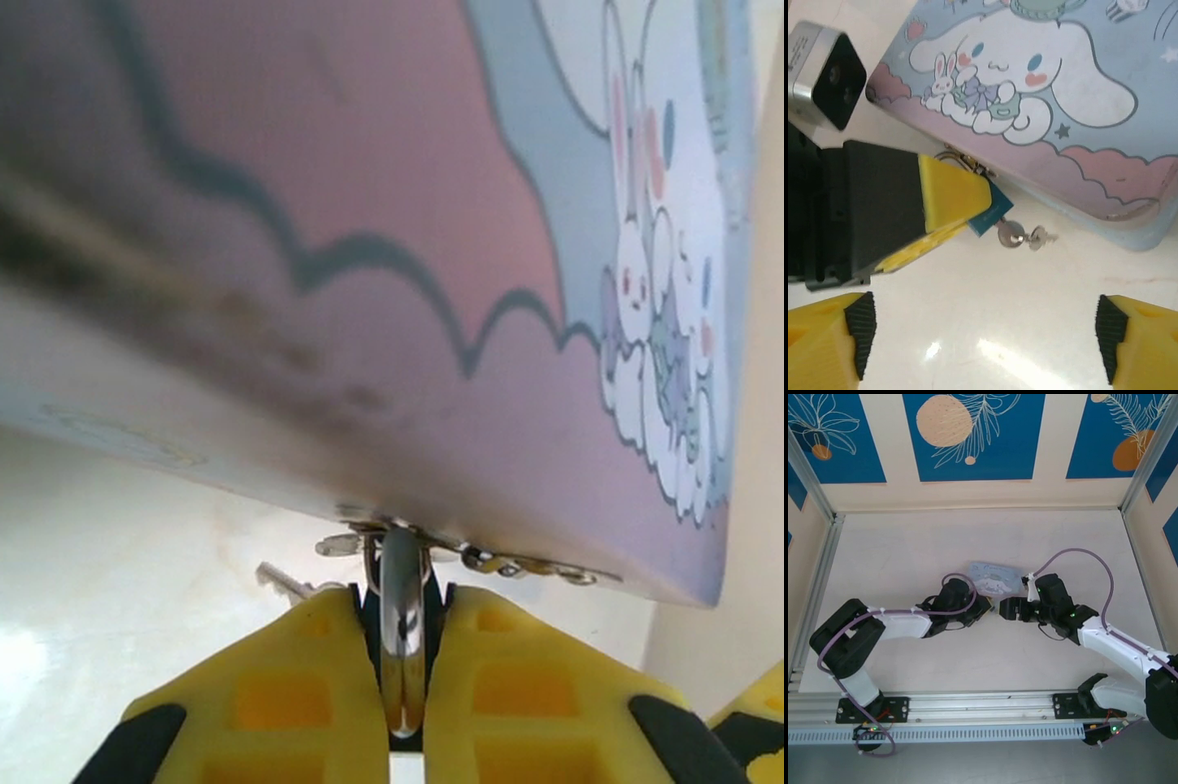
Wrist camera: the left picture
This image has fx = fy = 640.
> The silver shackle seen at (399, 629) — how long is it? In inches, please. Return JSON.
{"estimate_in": 0.9}
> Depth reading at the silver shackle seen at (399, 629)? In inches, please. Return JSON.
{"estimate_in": 2.8}
